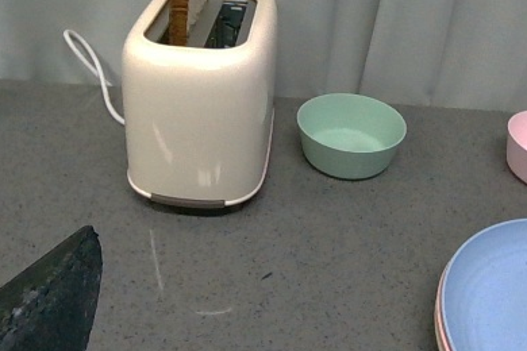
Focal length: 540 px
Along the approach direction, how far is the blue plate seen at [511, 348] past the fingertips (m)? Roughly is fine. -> The blue plate seen at [511, 348] is 0.19 m ahead.
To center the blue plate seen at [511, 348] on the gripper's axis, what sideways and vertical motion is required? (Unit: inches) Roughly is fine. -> To center the blue plate seen at [511, 348] on the tool axis, the gripper moves 7 in right and 10 in down.
